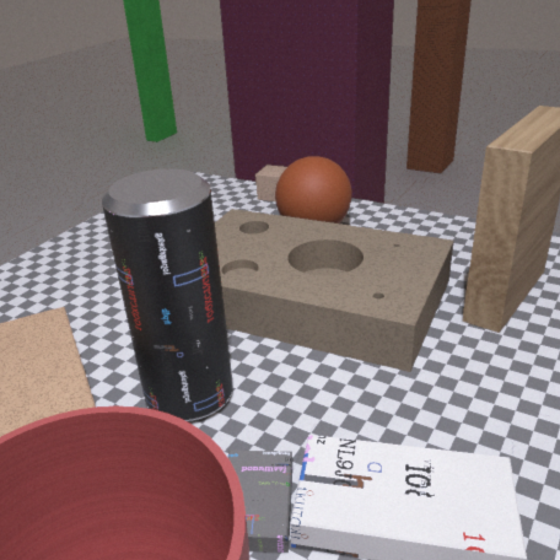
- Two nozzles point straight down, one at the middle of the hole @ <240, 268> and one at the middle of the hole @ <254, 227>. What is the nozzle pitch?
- 6.6 cm
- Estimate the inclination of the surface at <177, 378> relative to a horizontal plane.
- 90°
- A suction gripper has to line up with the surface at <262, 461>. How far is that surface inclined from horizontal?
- 0°
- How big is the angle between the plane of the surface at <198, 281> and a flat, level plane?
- 90°
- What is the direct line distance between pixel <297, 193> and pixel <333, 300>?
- 14.8 cm
